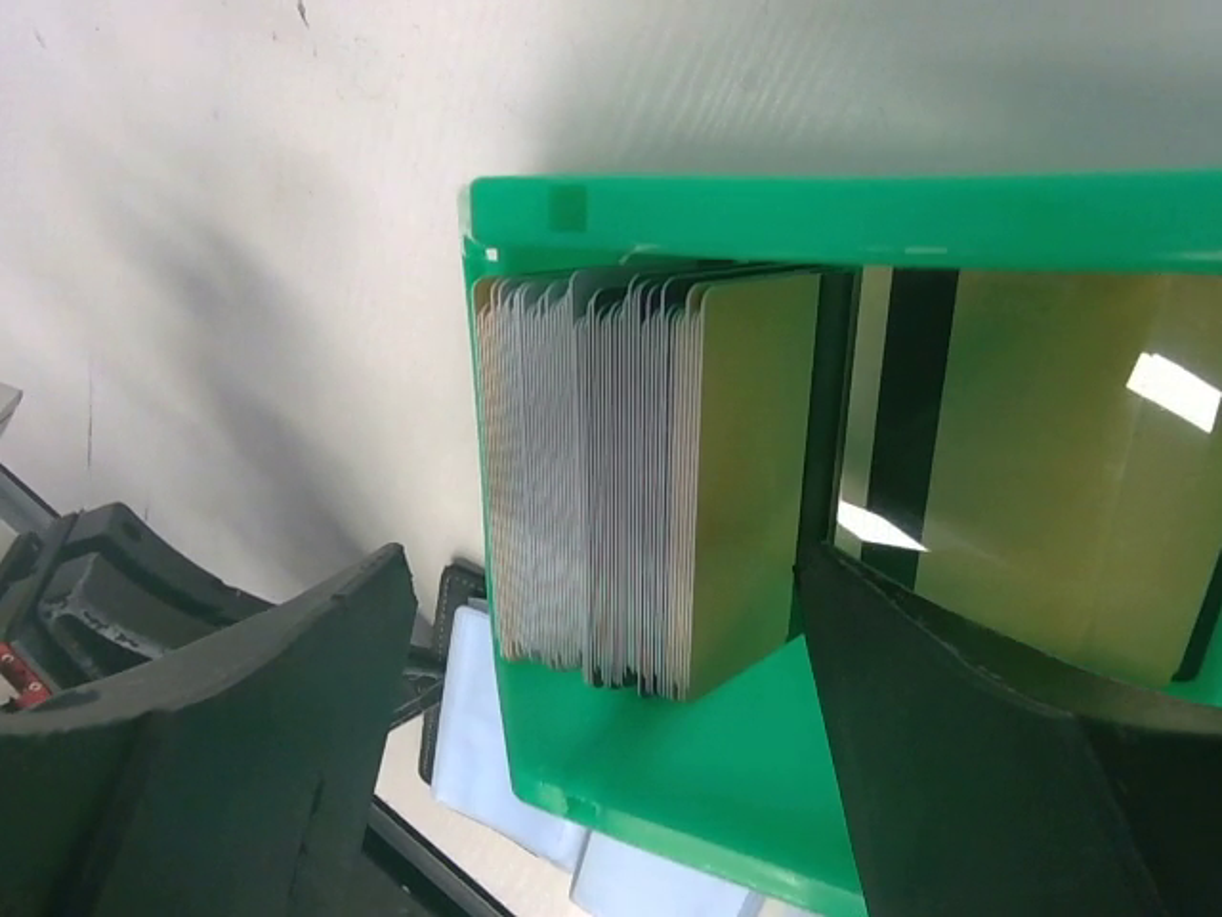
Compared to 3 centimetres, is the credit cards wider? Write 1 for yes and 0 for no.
1

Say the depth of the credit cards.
14.0 centimetres

